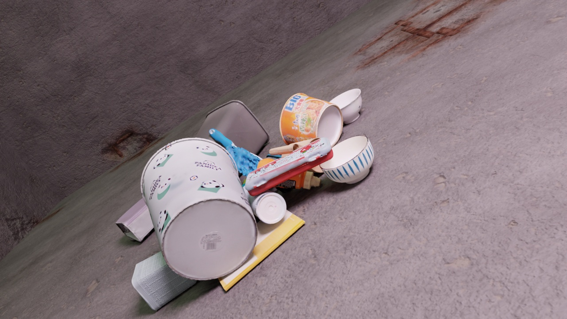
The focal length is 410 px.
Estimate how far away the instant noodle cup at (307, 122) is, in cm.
107.2
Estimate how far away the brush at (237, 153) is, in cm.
111.7
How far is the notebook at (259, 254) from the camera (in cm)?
86.4
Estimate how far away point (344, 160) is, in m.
0.826
